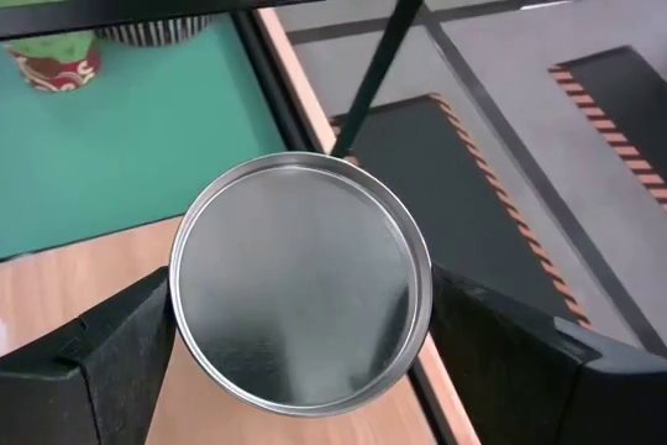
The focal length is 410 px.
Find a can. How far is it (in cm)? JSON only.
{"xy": [299, 260], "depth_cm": 10.8}
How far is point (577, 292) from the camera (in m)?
1.322
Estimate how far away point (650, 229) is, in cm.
143.9
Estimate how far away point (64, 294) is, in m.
0.210
